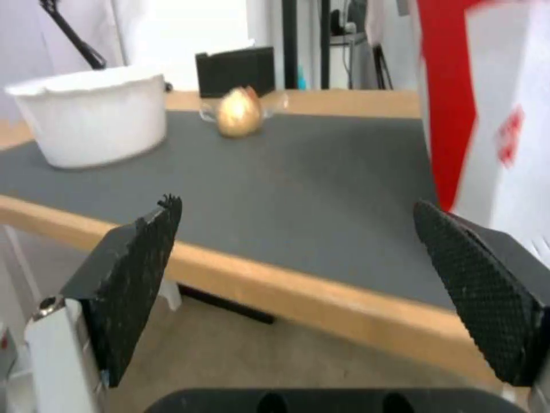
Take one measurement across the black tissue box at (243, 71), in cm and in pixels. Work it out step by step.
Physical size ≈ 22.9 cm
Edge pixels: (197, 75), (274, 70)
Size in the image = √((274 - 197)² + (75 - 70)²) = 77 px
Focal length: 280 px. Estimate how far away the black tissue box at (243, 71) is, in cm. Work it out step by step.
Depth = focal length · physical size / size in the image = 280 · 22.9 / 77 = 83.3 cm
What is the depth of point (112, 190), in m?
0.391
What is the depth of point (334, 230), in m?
0.279
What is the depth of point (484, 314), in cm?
8.3
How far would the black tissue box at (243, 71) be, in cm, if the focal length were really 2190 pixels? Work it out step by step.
Depth = focal length · physical size / size in the image = 2190 · 22.9 / 77 = 651.3 cm
